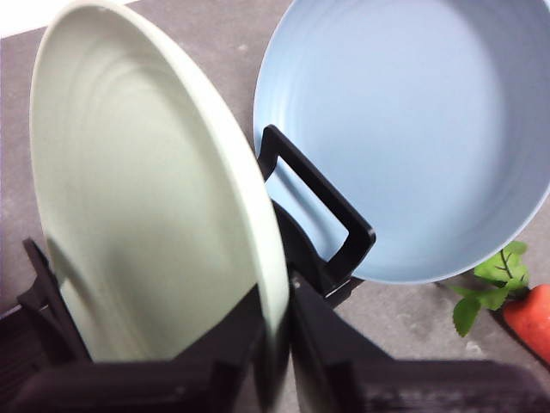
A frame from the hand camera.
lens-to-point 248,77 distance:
416 mm
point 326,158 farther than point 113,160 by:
108 mm
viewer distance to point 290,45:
278 mm
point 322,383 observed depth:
73 mm
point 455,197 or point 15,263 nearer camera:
point 455,197
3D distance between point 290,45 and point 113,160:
160 mm
